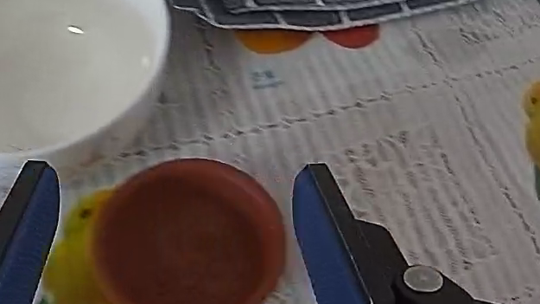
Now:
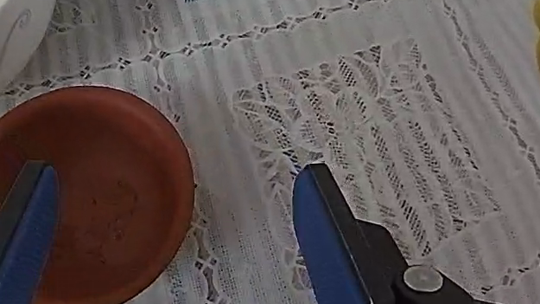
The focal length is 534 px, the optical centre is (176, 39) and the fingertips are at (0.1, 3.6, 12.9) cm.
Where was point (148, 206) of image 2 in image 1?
[240, 253]
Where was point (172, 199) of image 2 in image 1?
[261, 248]
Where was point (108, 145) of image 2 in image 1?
[205, 205]
